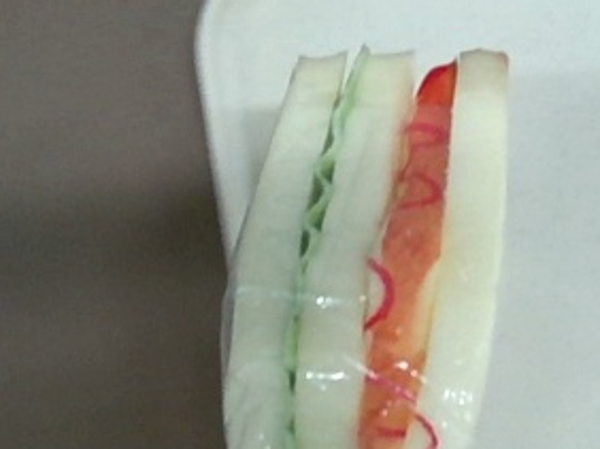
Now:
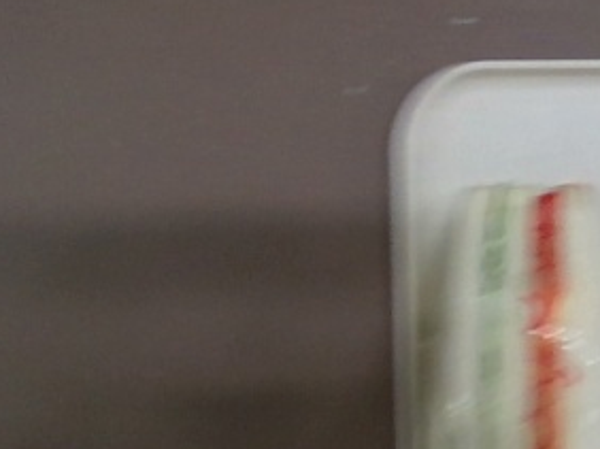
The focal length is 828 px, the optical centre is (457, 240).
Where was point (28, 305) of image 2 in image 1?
out of view
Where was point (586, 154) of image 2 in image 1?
[441, 46]
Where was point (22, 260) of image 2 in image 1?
out of view
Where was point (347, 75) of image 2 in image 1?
out of view
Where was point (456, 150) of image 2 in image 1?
[278, 55]
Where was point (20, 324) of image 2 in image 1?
out of view
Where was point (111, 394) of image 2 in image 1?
out of view
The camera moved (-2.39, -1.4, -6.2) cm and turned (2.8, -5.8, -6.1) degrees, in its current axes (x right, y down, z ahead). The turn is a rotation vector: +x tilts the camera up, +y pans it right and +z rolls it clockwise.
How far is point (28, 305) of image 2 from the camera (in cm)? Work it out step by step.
In image 1: out of view, so can't triangulate
Estimated depth ≈ 34.3 cm
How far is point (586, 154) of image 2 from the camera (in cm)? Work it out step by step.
In image 1: (441, 46)
Lens distortion: small
Corrected for the turn = (441, 46) rotated by (-2.8, 5.8, 6.1) degrees = (543, 91)
Disparity in y = 91 - 154 = -63 px
Pixels from centre = 91 - 240 = -149 px
Depth = (focal length * move down - pixels from centre * move ahead) / disparity = (828 * (-1.4) - (-149) * (-6.2)) / (-63) = (-1159.2 - 923.8) / (-63) = -2083 / (-63) = 33.1 cm
